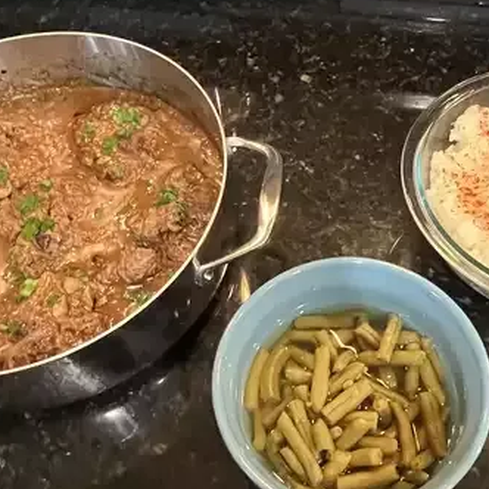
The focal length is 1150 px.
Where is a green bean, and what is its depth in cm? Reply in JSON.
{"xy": [301, 449], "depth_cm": 69.7}
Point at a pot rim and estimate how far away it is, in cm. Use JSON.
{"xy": [77, 346], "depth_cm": 68.9}
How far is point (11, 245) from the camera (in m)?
0.812
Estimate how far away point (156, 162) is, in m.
0.840
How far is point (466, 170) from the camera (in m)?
0.807
